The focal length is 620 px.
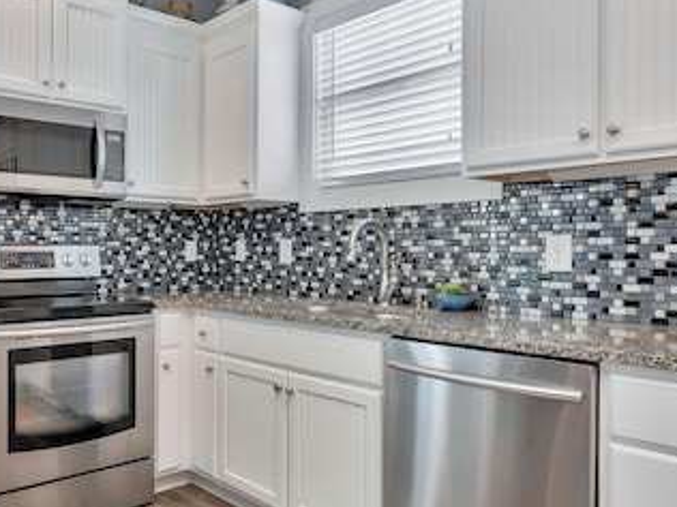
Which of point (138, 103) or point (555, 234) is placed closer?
point (555, 234)

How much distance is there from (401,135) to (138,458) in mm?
1841

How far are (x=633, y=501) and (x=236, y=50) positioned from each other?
2.55m

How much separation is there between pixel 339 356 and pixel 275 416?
45 centimetres

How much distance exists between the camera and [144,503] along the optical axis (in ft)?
8.50

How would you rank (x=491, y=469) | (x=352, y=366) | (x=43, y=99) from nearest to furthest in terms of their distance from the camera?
1. (x=491, y=469)
2. (x=352, y=366)
3. (x=43, y=99)

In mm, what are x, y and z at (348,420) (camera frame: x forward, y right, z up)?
(2201, 22, -591)

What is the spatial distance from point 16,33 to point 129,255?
4.11 ft

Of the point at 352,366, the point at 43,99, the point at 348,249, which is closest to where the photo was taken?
the point at 352,366

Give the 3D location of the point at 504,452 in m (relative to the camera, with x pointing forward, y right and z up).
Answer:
(1.80, 0.44, -0.55)

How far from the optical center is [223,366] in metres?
2.68

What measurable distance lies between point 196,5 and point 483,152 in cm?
228

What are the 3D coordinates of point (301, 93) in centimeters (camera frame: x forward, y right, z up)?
(324, -21, 81)

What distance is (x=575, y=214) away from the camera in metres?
2.36

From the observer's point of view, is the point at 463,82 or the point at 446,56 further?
the point at 446,56

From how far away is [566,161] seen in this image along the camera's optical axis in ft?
6.89

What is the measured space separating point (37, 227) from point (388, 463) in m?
1.98

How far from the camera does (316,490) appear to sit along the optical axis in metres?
2.29

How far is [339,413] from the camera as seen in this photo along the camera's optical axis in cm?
223

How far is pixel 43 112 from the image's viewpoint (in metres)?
2.57

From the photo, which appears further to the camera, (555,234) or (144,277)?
(144,277)

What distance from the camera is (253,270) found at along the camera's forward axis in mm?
3461

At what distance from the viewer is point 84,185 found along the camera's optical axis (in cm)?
271
